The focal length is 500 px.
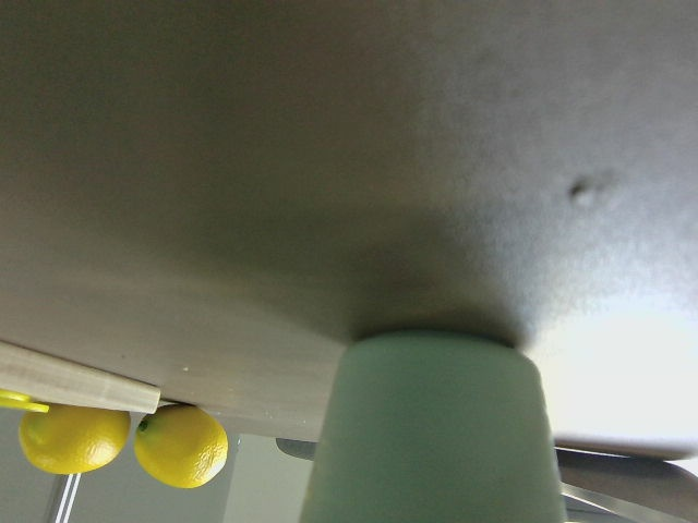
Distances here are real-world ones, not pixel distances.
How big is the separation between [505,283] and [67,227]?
84 mm

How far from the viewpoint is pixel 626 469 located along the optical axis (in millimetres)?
372

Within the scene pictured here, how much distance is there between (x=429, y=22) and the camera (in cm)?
4.3

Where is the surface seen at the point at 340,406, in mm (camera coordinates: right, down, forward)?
(-2, 38, 131)

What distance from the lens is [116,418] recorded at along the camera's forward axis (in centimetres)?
38.3

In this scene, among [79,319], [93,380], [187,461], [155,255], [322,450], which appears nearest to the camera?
[155,255]

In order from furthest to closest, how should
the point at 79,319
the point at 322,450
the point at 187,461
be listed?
the point at 187,461
the point at 79,319
the point at 322,450

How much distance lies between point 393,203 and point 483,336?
0.07m

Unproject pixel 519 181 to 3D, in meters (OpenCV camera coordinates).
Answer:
(0.021, -0.010, 0.064)

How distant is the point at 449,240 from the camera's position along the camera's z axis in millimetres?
81

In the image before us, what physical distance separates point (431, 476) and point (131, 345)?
0.14 metres

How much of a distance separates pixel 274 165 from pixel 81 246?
60mm

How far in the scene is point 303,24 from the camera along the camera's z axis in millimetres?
45

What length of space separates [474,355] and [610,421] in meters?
0.16

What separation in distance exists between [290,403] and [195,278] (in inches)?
9.35

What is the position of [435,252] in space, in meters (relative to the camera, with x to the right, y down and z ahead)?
(0.015, -0.001, 0.086)

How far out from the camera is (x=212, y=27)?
0.153 ft

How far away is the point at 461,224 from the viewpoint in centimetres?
7.6

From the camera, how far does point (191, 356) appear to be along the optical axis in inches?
8.37

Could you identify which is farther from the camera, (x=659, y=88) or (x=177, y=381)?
(x=177, y=381)

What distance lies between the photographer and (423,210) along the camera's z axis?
73mm

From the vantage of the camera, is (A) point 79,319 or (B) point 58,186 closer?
(B) point 58,186

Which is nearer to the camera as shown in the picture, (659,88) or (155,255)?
(659,88)
